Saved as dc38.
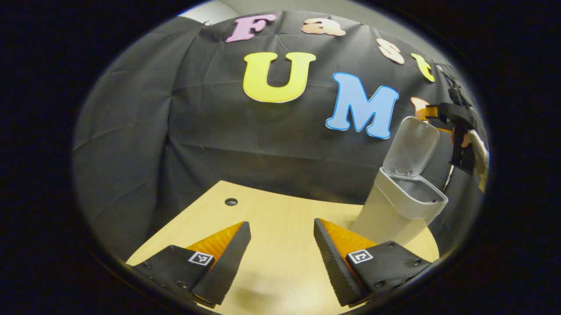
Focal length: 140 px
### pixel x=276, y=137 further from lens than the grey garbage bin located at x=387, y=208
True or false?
true

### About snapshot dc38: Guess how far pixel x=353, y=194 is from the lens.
65.6cm

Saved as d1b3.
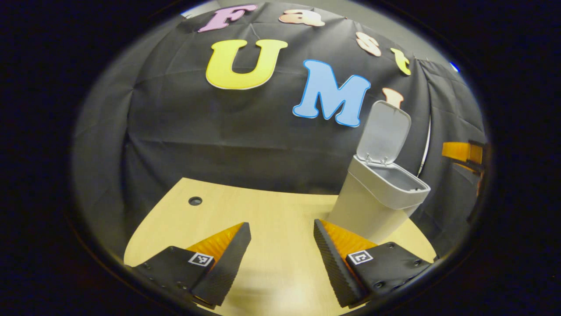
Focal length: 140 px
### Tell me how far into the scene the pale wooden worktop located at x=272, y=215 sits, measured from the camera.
47.5cm

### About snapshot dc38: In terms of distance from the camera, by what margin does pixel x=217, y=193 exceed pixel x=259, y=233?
20.0cm

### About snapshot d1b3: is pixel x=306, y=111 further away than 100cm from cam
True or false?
false

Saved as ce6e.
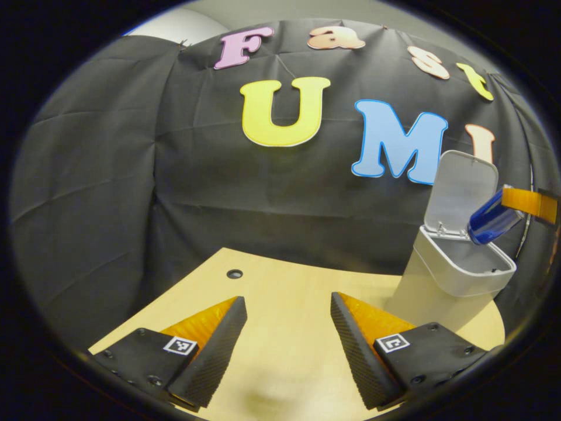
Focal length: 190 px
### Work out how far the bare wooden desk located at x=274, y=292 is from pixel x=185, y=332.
48.3cm

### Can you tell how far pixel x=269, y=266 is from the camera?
65.9cm

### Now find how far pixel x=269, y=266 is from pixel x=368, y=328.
60.8cm

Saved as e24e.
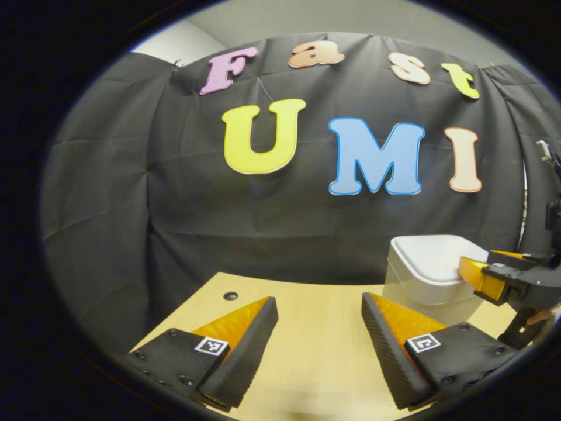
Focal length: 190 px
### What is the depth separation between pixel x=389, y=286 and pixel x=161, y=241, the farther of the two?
53.2cm

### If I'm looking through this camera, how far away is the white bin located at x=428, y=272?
20.7cm

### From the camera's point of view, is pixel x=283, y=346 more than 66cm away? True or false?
false

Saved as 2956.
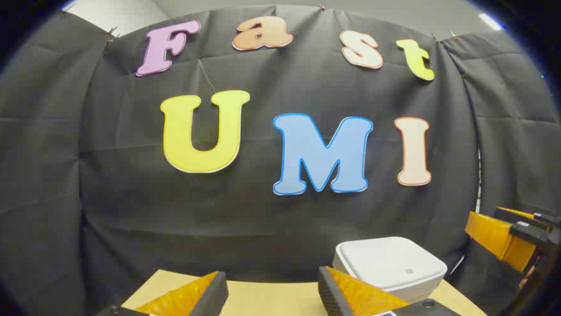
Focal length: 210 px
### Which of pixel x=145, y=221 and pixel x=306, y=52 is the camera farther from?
pixel x=306, y=52

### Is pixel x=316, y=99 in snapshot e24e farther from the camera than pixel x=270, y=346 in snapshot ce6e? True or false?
true

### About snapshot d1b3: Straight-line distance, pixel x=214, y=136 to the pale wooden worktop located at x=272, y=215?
44.2cm

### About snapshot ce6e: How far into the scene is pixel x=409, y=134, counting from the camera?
50.3cm

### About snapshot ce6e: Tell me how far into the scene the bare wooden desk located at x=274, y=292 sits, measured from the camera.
51.3cm

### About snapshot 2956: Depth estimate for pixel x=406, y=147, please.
69.0cm

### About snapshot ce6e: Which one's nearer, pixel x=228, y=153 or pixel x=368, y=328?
pixel x=368, y=328

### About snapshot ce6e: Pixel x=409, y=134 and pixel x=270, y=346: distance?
83.6cm

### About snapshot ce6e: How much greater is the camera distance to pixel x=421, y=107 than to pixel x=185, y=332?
37.0cm

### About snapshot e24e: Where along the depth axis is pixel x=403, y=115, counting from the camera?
52.3cm

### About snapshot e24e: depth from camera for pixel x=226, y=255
79.1cm

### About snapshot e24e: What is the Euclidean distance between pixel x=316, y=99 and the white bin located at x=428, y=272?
74.0cm

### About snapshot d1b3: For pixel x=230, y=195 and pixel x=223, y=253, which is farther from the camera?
pixel x=230, y=195

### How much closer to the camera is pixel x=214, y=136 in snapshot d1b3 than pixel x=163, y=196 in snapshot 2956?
8.6cm

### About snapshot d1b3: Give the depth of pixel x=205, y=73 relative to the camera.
42.8cm

